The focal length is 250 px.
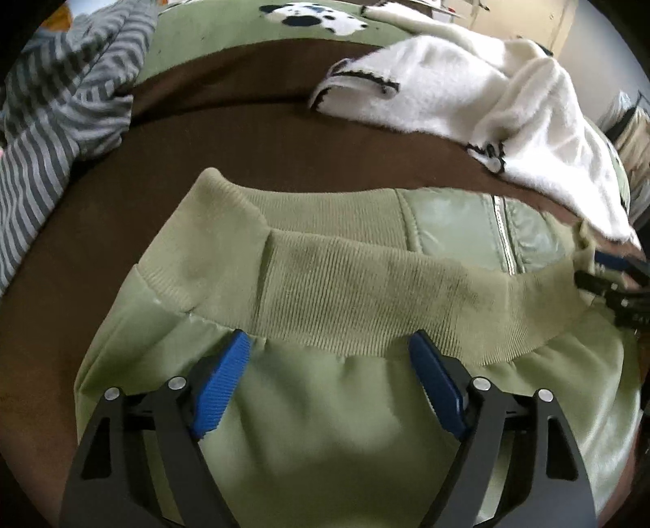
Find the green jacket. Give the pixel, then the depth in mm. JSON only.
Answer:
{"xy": [325, 406], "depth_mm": 91}

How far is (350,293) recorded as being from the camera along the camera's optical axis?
0.363 feet

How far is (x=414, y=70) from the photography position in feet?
0.58

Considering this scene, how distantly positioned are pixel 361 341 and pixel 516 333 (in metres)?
0.09

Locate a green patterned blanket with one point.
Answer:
(211,29)

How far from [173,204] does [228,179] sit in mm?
46

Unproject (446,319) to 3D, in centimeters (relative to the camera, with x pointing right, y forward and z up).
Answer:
(5.9, 11.0, -2.5)

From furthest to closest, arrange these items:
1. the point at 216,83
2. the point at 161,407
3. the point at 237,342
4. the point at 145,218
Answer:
1. the point at 216,83
2. the point at 145,218
3. the point at 237,342
4. the point at 161,407

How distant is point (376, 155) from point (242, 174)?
0.12 metres

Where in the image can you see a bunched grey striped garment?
[53, 101]

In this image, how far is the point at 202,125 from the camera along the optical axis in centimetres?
20.1

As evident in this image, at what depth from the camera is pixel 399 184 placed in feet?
0.60

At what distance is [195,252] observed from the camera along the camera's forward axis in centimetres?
10.8

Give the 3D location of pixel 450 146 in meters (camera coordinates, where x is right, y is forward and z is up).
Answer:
(0.141, 0.230, 0.139)

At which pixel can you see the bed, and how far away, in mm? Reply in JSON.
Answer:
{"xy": [284, 134], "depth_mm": 200}

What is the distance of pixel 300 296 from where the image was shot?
0.11 metres

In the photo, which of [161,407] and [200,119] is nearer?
[161,407]

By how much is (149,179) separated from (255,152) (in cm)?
9.7

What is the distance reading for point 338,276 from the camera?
111 millimetres

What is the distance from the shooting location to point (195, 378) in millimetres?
71

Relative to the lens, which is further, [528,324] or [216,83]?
[216,83]
